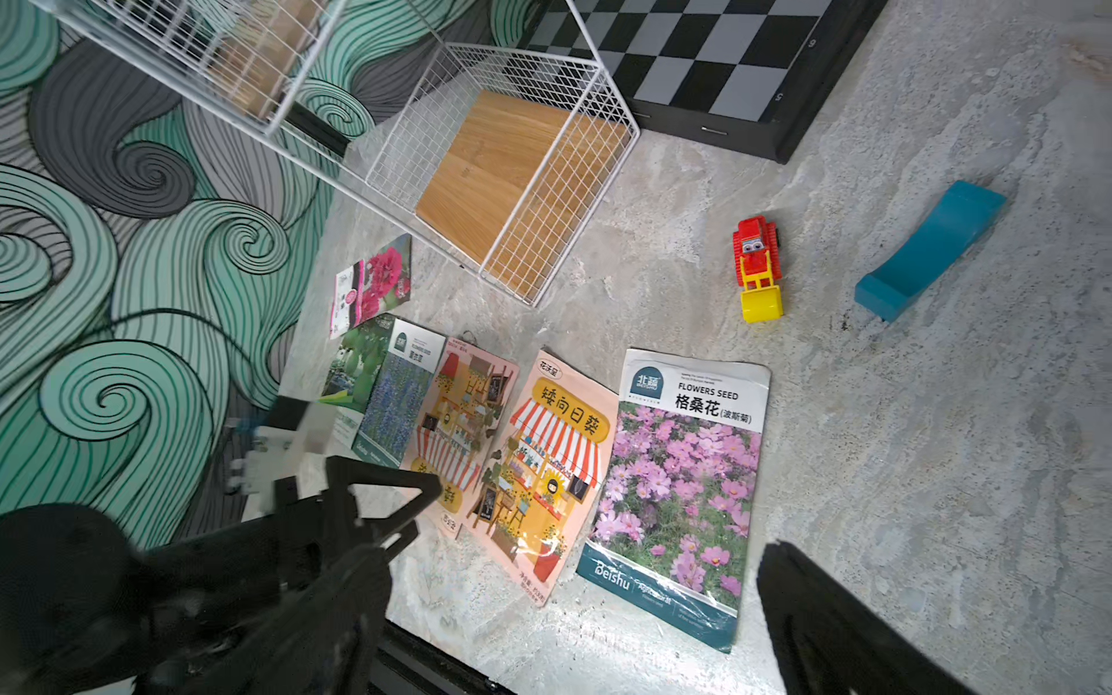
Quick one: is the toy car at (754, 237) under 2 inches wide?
yes
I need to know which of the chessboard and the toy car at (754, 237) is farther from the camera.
It would be the chessboard.
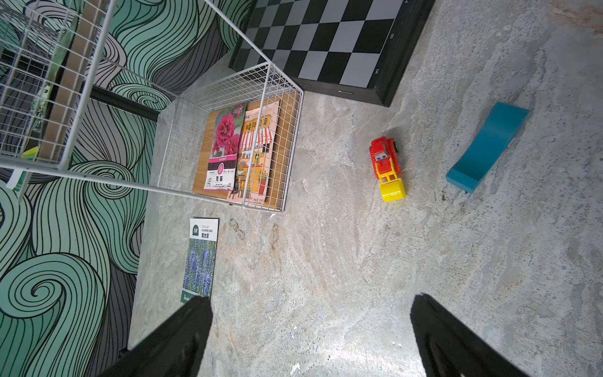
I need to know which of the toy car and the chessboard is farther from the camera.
It would be the chessboard.
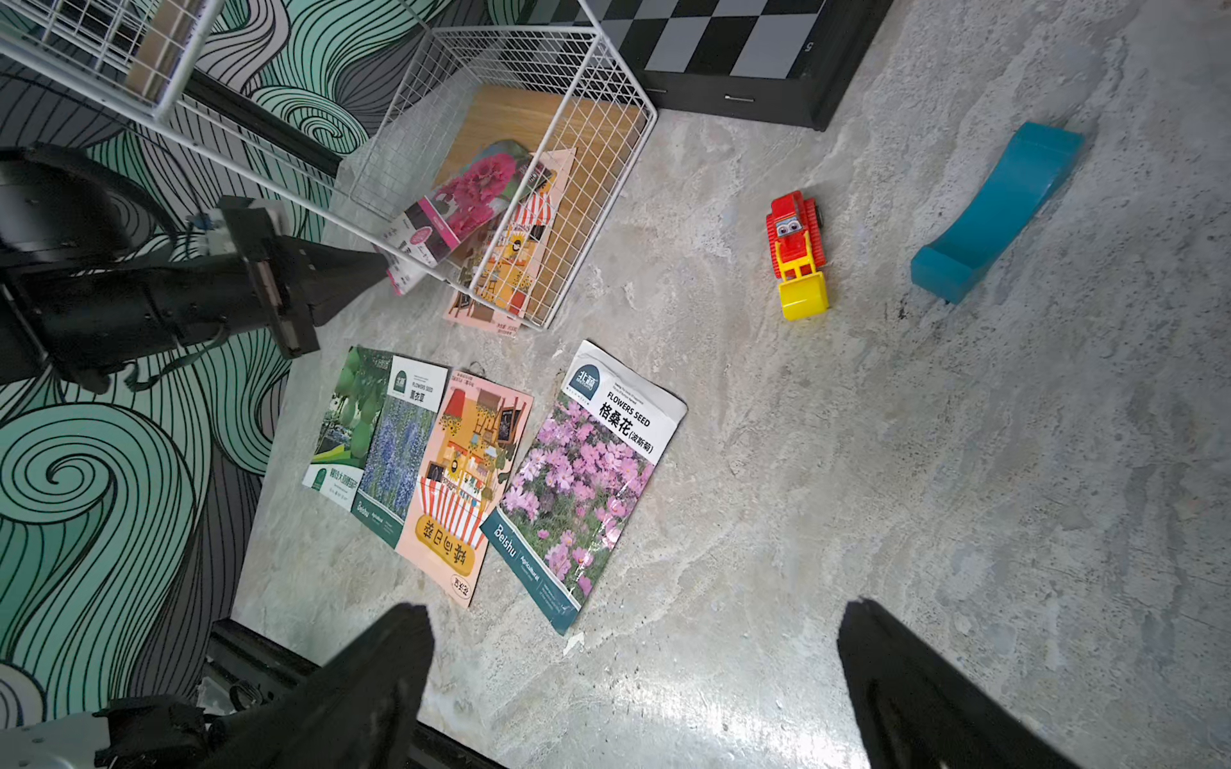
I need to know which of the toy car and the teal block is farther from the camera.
It would be the toy car.
